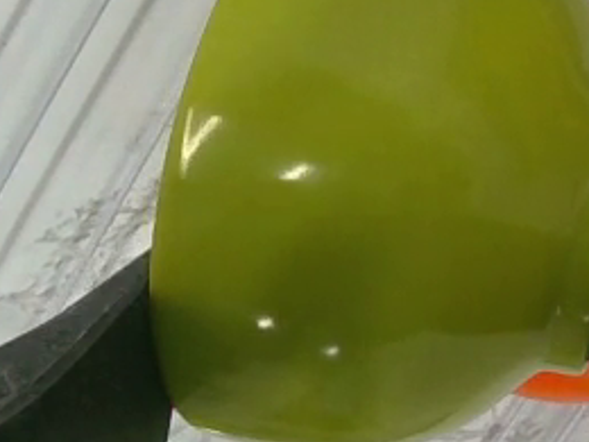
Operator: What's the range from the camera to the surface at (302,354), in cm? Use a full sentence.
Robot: The surface at (302,354) appears at a camera distance of 12.1 cm.
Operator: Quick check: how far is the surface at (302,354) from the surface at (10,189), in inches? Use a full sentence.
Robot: The vector from the surface at (302,354) to the surface at (10,189) has a length of 7.4 in.
